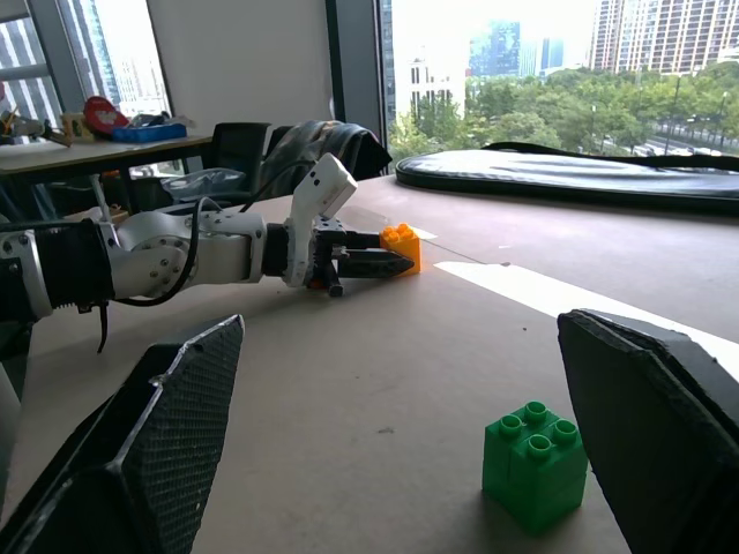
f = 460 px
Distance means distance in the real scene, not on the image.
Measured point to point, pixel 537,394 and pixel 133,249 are 11.6 inches apart.
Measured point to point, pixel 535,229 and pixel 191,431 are 20.7 inches apart.
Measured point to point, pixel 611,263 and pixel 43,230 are 18.8 inches apart.
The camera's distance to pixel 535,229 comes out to 21.2 inches.
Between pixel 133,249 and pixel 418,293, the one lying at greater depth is pixel 418,293.
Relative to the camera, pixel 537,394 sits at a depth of 10.8 inches.
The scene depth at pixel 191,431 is 2.9 inches.
